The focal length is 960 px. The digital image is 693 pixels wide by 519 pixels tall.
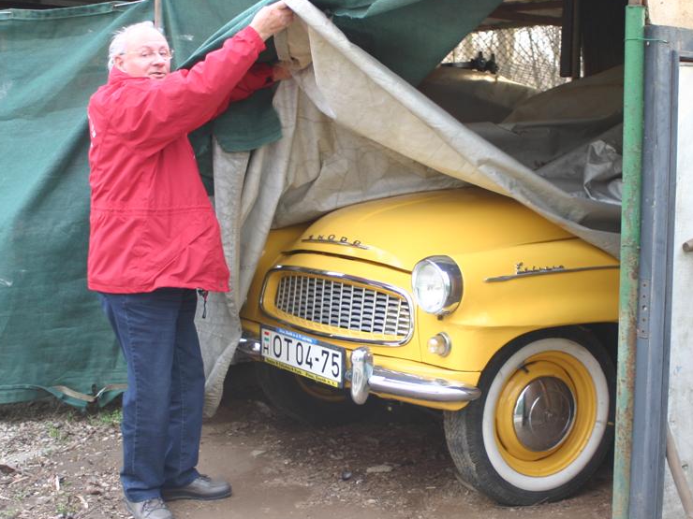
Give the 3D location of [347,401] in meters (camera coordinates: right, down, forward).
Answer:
(0.01, 0.77, 5.20)

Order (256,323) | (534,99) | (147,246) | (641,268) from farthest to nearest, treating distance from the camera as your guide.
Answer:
(534,99)
(256,323)
(147,246)
(641,268)

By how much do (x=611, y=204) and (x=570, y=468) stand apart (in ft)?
3.78

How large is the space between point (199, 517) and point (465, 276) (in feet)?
5.04

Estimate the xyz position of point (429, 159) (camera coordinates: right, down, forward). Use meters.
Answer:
(0.34, -0.41, 3.95)

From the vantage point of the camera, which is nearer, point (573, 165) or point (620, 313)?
point (620, 313)

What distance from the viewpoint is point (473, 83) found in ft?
20.0

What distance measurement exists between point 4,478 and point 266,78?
220cm

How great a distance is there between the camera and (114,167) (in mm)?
3795

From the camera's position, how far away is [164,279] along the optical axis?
375 cm

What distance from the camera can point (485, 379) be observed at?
382cm

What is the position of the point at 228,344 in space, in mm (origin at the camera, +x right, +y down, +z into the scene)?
(-544, 395, 4450)

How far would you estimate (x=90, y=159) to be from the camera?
3930 millimetres

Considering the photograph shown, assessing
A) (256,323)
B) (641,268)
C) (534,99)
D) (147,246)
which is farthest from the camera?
(534,99)

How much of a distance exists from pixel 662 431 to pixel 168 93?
2.15 m

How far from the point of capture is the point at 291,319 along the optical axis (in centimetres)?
433

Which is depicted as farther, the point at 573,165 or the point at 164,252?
the point at 573,165

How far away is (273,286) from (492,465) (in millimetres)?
1306

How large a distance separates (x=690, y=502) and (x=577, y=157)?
6.33 ft

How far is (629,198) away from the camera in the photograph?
319 cm

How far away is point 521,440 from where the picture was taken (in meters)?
4.01

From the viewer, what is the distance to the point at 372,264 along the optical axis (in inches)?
159
